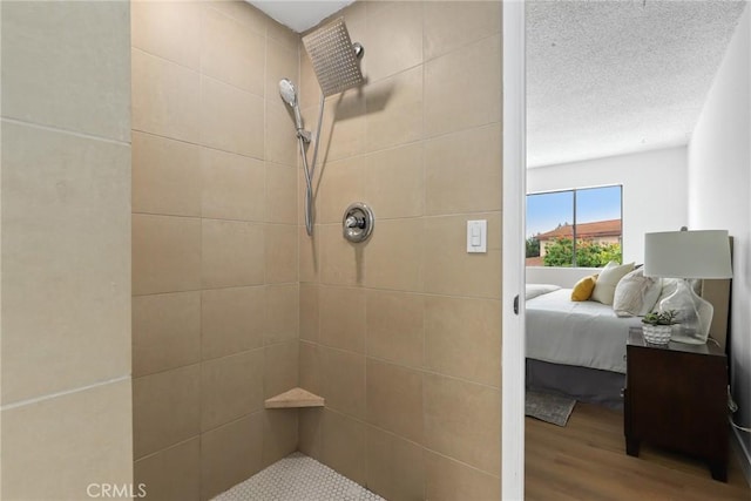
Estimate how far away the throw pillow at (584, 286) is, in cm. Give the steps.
Opposite edges: (597, 274), (571, 300)
Actual size ≈ 33.9 cm
Apparent size = √((597 − 571)² + (300 − 274)²) = 37 px
Focal length ≈ 370 px
Depth = focal length × actual size / apparent size = 370 × 33.9 / 37 = 339.0 cm
